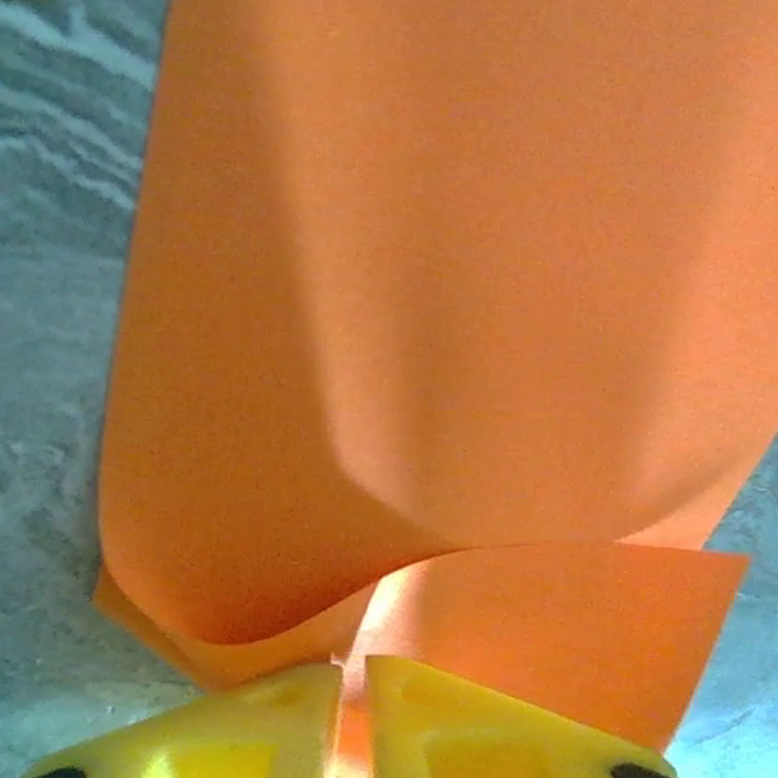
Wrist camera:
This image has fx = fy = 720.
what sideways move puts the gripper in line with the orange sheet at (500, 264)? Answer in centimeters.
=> I need to move sideways to line up with the orange sheet at (500, 264), and the move is 1.5 centimeters to the right.
